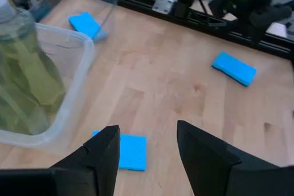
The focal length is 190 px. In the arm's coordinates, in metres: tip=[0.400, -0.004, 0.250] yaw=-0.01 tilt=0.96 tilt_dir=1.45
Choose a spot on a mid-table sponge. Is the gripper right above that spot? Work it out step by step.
Mid-table sponge: pixel (128, 151)
Spot straight below the gripper: (114, 189)
Error right in the image ~ 0.021 m
Error up in the image ~ 0.060 m
Image right, in the arm's axes = (cos(yaw), sin(yaw)) = (cos(-0.01), sin(-0.01)) = (1.000, -0.010)
Image up, in the arm's axes = (-sin(yaw), cos(yaw)) = (0.010, 1.000)
Move = error right * image right + error up * image up = 0.021 * (1.000, -0.010) + 0.060 * (0.010, 1.000) = (0.022, 0.060) m
Goal = tip + move = (0.400, -0.004) + (0.022, 0.060) = (0.422, 0.056) m
Length of the move = sqrt(0.022**2 + 0.060**2) = 0.064 m
Lined up (within 0.02 m)? 0.064 >= 0.02, so no
